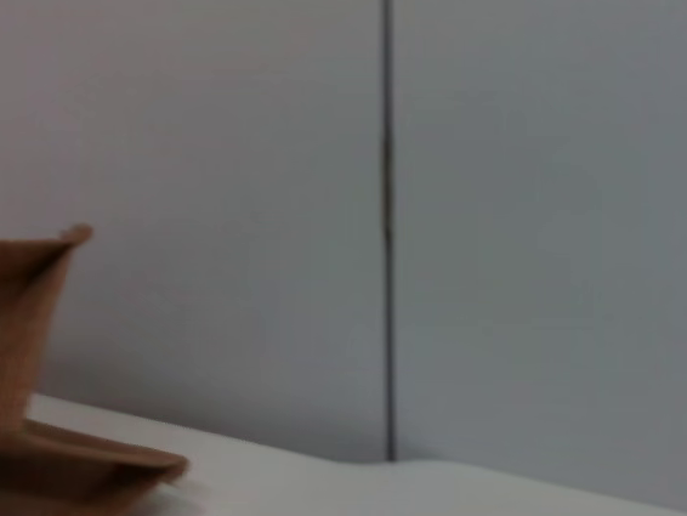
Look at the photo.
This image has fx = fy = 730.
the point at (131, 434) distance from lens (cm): 39
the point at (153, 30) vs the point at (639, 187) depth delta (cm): 7
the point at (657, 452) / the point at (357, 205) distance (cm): 17
